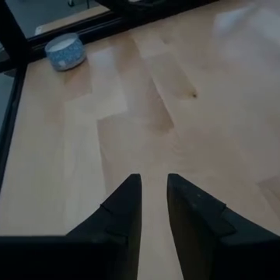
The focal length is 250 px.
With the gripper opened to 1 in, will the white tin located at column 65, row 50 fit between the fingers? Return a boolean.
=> false
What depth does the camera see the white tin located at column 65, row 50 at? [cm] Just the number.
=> 40.7
